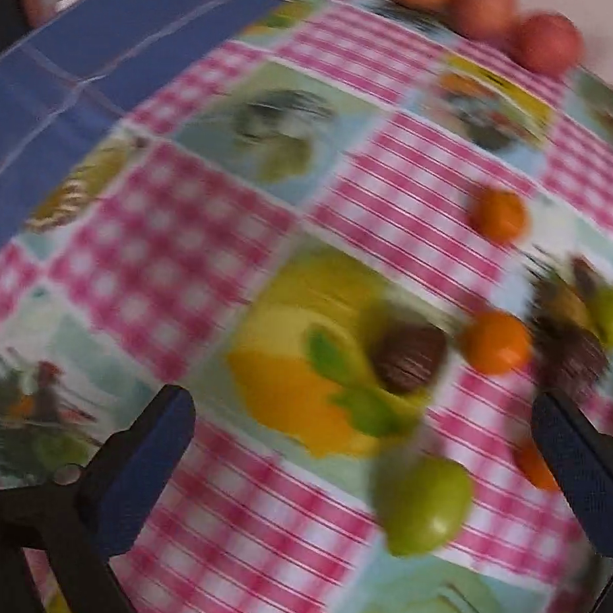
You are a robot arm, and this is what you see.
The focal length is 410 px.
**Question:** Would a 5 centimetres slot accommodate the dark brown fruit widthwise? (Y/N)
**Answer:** Y.

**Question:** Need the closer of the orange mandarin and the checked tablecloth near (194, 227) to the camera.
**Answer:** The orange mandarin.

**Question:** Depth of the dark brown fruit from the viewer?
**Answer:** 18.7 centimetres.

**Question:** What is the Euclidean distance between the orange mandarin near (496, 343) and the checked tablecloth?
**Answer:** 18.1 centimetres.

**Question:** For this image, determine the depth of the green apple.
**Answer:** 15.0 centimetres.

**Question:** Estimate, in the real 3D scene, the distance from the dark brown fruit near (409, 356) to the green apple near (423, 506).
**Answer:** 7.0 centimetres.

